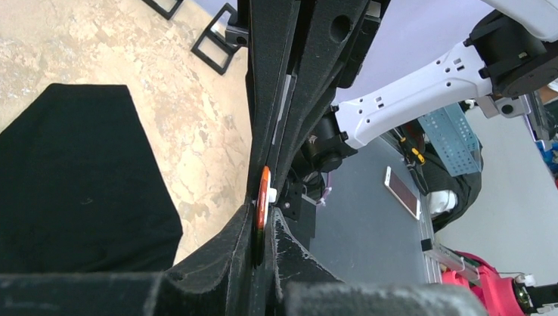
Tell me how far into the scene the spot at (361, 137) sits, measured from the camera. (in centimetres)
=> 48
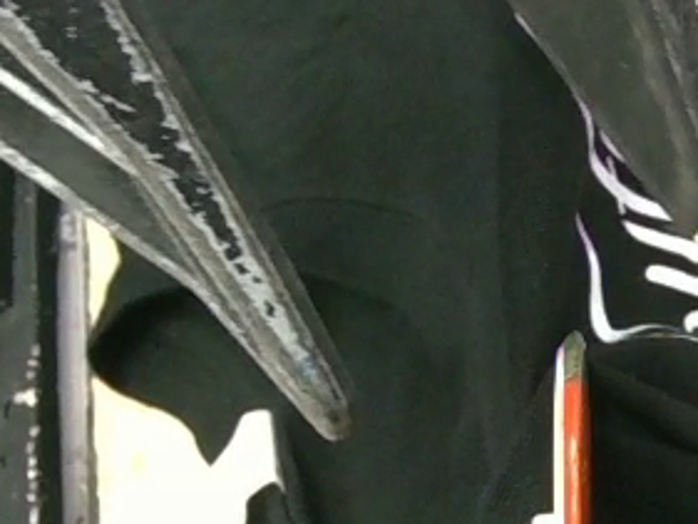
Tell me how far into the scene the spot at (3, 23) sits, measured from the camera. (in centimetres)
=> 11
